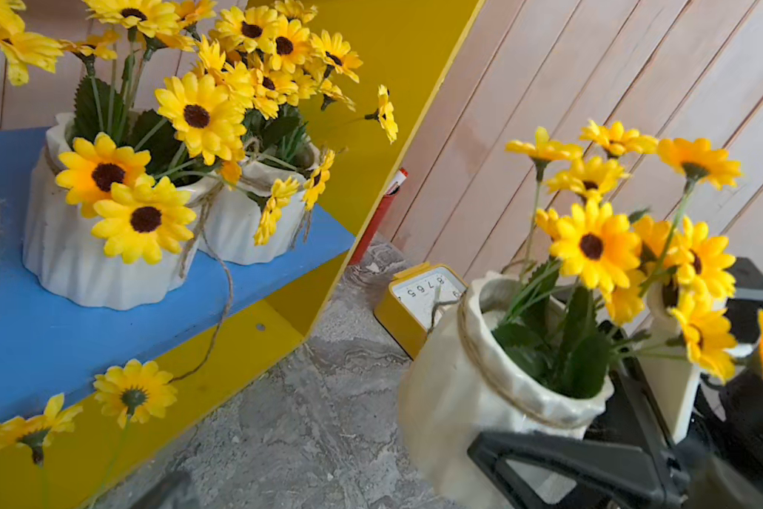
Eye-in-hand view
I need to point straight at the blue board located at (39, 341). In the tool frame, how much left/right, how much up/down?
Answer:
Left by 207 millimetres, down by 86 millimetres.
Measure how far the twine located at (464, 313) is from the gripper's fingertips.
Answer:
149 millimetres.
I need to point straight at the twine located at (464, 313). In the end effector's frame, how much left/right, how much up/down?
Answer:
Right by 10 millimetres, down by 68 millimetres.
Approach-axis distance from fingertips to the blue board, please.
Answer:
135 millimetres.
